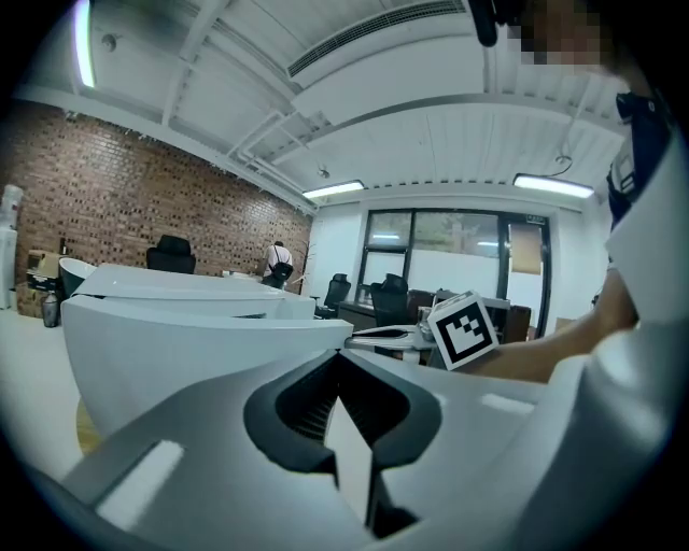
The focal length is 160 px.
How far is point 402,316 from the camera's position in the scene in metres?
1.475

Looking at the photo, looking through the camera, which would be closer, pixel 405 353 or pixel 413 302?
pixel 405 353

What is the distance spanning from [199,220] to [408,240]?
356.8 cm

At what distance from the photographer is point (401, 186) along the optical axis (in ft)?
8.901

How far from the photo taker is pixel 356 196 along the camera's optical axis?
3191mm

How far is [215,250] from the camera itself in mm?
2213

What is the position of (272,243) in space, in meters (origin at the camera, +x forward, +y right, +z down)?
(3.131, -1.405, -0.627)

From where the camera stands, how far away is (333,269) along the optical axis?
3503mm

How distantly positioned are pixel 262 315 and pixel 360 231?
3.185 metres

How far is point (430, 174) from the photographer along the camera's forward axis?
222.9 cm

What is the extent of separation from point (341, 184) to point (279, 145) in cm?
121.0

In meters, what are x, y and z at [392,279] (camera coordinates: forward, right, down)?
(1.491, 0.474, 0.045)

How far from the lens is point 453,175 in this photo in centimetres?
207.7

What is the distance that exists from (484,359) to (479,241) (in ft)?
10.554

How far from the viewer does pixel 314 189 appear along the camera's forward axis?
8.516ft

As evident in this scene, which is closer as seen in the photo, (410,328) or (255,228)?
(410,328)

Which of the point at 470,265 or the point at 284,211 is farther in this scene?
the point at 284,211

